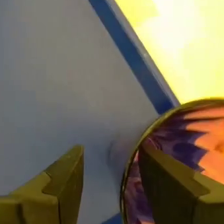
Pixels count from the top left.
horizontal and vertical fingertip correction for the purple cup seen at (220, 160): right by 15 cm / down by 8 cm
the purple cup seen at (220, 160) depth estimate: 25 cm
